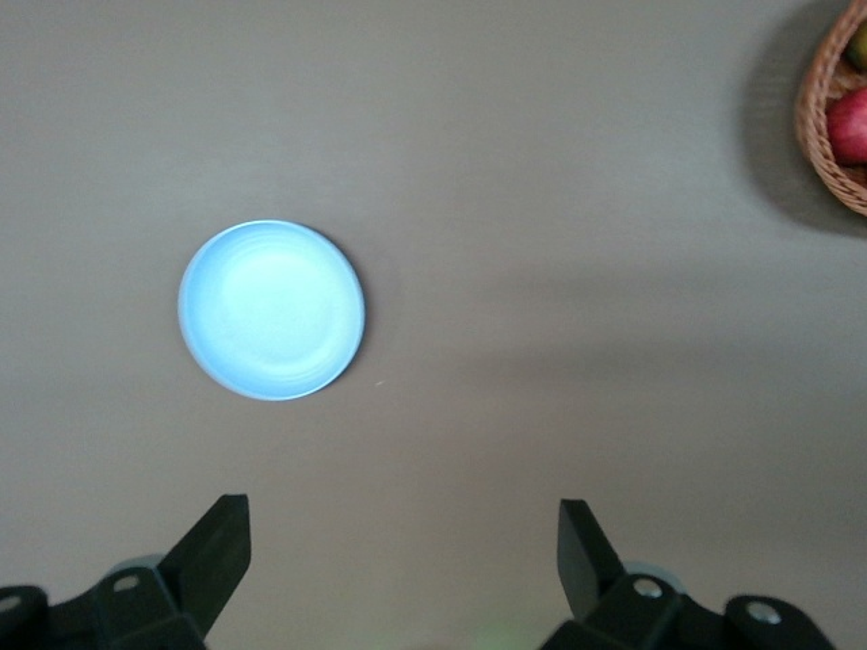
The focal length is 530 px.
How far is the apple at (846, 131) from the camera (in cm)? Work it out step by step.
Physical span ≈ 6.4 cm
Edge pixels: (846, 95), (846, 164)
Span in pixels = 164 − 95 = 69 px
Distance from the camera = focal length × physical span ÷ span in pixels = 530 × 6.4 ÷ 69 = 49.2 cm
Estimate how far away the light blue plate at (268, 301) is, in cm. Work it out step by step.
Physical span ≈ 20.2 cm
Edge pixels: (179, 310), (363, 310)
Span in pixels = 363 − 179 = 184 px
Distance from the camera = focal length × physical span ÷ span in pixels = 530 × 20.2 ÷ 184 = 58.2 cm
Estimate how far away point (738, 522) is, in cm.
64.8
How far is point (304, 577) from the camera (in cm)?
66.3
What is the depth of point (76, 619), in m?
0.10
